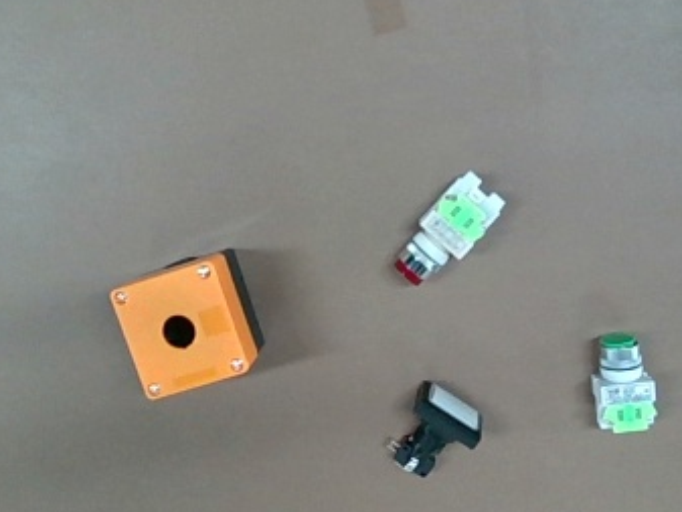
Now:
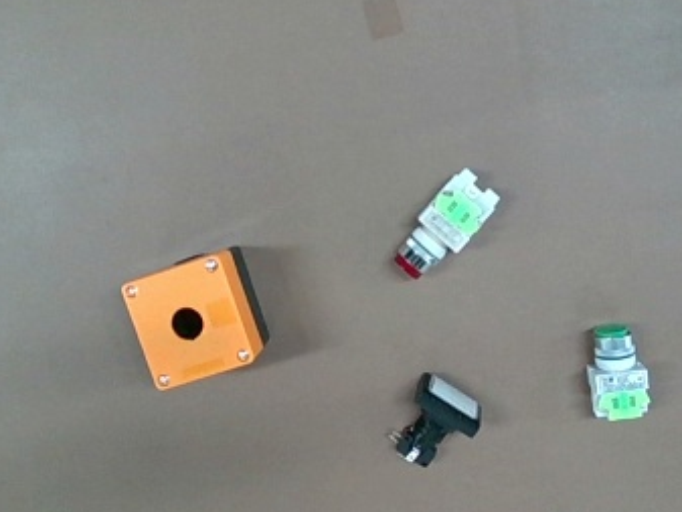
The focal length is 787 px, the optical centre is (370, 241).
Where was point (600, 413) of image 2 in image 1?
[604, 425]
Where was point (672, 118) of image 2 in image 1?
out of view
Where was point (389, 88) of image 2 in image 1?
[391, 86]
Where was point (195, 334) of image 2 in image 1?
[187, 343]
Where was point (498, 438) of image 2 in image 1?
[500, 448]
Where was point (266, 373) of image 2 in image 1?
[260, 380]
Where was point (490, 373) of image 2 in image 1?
[492, 382]
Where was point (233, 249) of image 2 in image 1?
[227, 253]
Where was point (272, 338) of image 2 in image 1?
[267, 345]
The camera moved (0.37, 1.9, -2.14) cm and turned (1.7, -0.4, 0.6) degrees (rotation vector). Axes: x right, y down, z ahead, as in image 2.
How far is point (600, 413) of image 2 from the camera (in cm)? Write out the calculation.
In image 1: (604, 425)
Lens distortion: small
With the camera's turn undone = (604, 425) rotated by (-1.7, 0.4, -0.6) degrees = (614, 448)
Disparity in y = 448 - 413 = 35 px
Pixels from centre = 448 - 241 = 207 px
Depth = (focal length * move down - pixels from centre * move ahead) / disparity = (787 * 1.9 - 207 * (-2.14)) / 35 = (1495.3 - (-442.98)) / 35 = 1938.28 / 35 = 55.4 cm
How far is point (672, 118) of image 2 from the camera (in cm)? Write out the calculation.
In image 1: out of view, so can't triangulate
Depth by eye ≈ 55.5 cm
